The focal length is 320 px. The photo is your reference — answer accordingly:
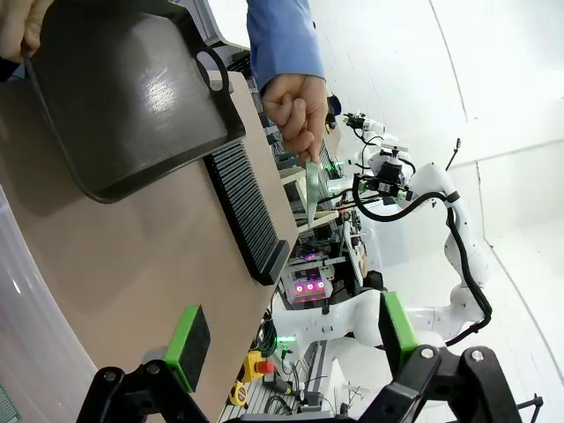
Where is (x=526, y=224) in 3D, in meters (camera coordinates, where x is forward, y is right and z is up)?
(4.046, 3.900, -0.129)

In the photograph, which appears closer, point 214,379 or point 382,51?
point 214,379

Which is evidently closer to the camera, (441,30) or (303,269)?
(303,269)

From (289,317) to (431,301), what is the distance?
3361 millimetres

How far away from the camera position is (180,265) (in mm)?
508

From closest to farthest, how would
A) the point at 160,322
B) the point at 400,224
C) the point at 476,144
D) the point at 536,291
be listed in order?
the point at 160,322 → the point at 400,224 → the point at 536,291 → the point at 476,144

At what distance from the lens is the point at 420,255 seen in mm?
4636

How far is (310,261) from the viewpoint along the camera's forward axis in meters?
2.975

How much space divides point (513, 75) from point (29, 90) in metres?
4.934

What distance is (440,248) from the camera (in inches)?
178.76

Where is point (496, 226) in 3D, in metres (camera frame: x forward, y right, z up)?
(4.197, 3.339, -0.154)

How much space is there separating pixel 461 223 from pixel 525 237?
14.474ft

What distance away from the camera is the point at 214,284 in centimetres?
59.0

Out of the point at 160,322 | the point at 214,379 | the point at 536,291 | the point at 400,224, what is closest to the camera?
the point at 160,322

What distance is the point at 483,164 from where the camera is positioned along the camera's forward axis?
3906 millimetres

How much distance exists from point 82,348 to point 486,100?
4.768 m

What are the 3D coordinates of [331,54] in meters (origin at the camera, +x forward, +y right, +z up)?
(3.812, 0.657, 2.133)

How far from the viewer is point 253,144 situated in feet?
3.040

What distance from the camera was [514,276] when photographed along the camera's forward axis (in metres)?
3.372

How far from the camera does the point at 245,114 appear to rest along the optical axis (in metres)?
0.926

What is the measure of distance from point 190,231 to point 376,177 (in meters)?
0.518

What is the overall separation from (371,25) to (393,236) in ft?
9.224

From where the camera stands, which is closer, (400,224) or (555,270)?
(400,224)
